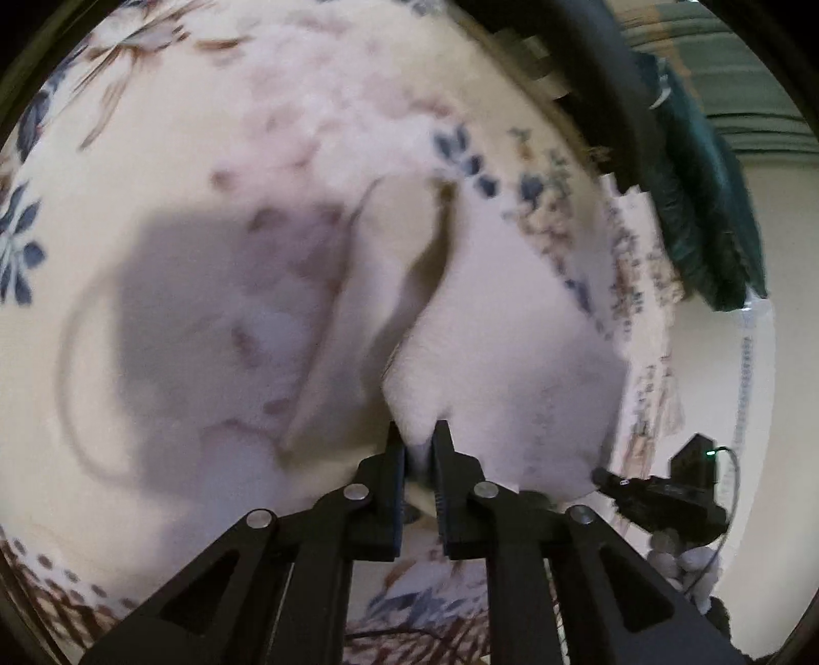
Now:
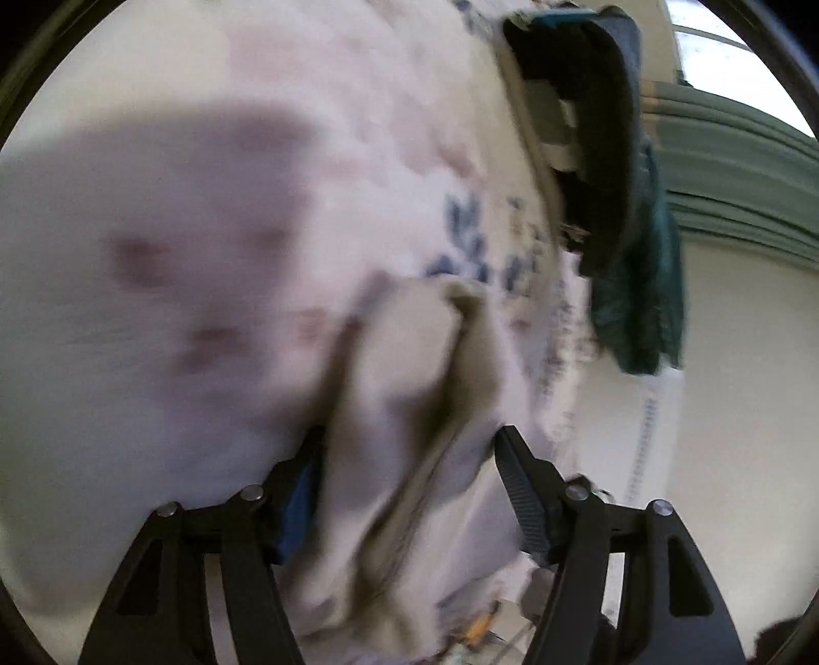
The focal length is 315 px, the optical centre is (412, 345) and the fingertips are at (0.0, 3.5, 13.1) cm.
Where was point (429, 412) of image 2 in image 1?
[427, 265]
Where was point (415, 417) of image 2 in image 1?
[414, 267]
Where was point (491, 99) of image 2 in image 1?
[463, 58]
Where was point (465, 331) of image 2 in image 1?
[448, 208]
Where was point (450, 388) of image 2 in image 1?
[445, 250]
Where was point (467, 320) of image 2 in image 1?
[449, 201]
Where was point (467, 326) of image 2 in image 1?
[449, 204]
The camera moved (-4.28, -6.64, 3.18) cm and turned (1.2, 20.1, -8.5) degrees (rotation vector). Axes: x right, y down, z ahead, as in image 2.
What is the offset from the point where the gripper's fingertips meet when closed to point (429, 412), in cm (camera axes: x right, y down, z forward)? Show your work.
In image 1: (427, 265)
Lens distortion: small
Corrected for the turn = (427, 265) rotated by (-1.2, -20.1, 8.5) degrees = (326, 264)
Parallax in y = 264 − 412 = -148 px
Pixels from centre = 264 − 345 = -81 px
Depth = (focal length × move down − pixels from centre × move ahead) / parallax = (315 × (-6.64) − (-81) × 3.18) / (-148) = (-2091.6 − (-257.58)) / (-148) = -1834.02 / (-148) = 12.4 cm
Right of the camera = (x − centre x) × depth / focal length = (429 − 412) × 12.4 / 315 = 0.7 cm
Down from the camera = (y − centre y) × depth / focal length = (412 − 345) × 12.4 / 315 = 2.6 cm
Offset = (right, down, depth) − fingertips = (0.7, 2.6, 12.4) − (0.0, 3.5, 13.1) = (0.7, -0.9, -0.7) cm
Between the fingers? yes
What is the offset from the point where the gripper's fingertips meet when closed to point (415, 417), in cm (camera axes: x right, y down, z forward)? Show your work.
In image 1: (414, 267)
Lens distortion: small
Corrected for the turn = (414, 267) rotated by (-1.2, -20.1, 8.5) degrees = (312, 263)
Parallax in y = 263 − 417 = -154 px
Pixels from centre = 263 − 345 = -82 px
Depth = (focal length × move down − pixels from centre × move ahead) / parallax = (315 × (-6.64) − (-82) × 3.18) / (-154) = (-2091.6 − (-260.76)) / (-154) = -1830.84 / (-154) = 11.9 cm
Right of the camera = (x − centre x) × depth / focal length = (415 − 412) × 11.9 / 315 = 0.1 cm
Down from the camera = (y − centre y) × depth / focal length = (417 − 345) × 11.9 / 315 = 2.7 cm
Offset = (right, down, depth) − fingertips = (0.1, 2.7, 11.9) − (0.0, 3.5, 13.1) = (0.1, -0.8, -1.2) cm
Between the fingers? yes
